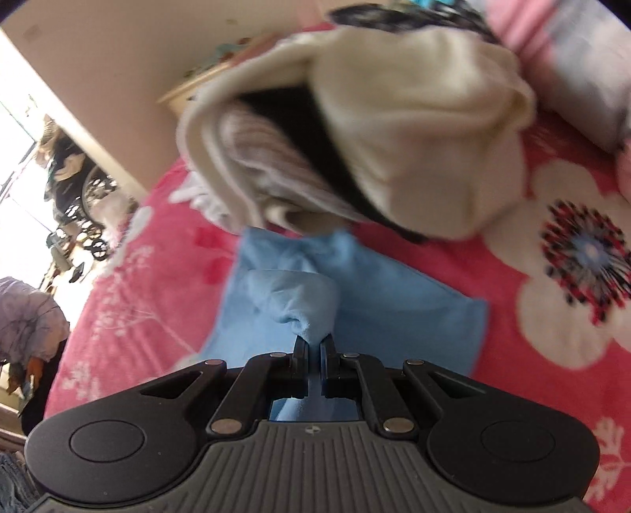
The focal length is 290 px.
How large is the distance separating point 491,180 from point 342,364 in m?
0.227

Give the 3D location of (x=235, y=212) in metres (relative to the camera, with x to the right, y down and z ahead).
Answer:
(-0.105, -0.078, 0.376)

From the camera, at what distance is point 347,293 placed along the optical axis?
0.265 meters

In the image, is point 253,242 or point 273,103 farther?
point 253,242

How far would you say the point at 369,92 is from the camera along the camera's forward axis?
8.68 inches

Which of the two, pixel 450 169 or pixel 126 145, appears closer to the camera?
pixel 450 169

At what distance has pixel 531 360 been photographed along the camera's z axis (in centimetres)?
17.7

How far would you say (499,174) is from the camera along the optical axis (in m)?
0.223

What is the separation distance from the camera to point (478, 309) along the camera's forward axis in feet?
0.685

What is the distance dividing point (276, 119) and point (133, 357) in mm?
369

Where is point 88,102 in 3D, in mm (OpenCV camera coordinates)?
(-1107, -822, 935)

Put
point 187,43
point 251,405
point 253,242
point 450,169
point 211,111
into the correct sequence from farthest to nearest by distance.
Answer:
1. point 187,43
2. point 253,242
3. point 211,111
4. point 450,169
5. point 251,405

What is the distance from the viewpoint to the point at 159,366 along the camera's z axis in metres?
0.332

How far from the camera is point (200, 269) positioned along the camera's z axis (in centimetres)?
39.4

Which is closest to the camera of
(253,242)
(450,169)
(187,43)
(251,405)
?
(251,405)

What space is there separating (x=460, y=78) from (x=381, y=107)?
7.8 cm

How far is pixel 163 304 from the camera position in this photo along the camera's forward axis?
0.388 m

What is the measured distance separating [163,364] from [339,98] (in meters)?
0.364

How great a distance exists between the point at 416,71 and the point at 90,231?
2.132 m

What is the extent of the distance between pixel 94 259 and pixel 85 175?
60.5 cm

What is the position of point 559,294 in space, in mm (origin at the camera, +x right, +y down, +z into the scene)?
(212, 21, 189)

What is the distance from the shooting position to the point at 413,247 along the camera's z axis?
0.272 meters

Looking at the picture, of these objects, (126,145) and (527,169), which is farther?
(126,145)
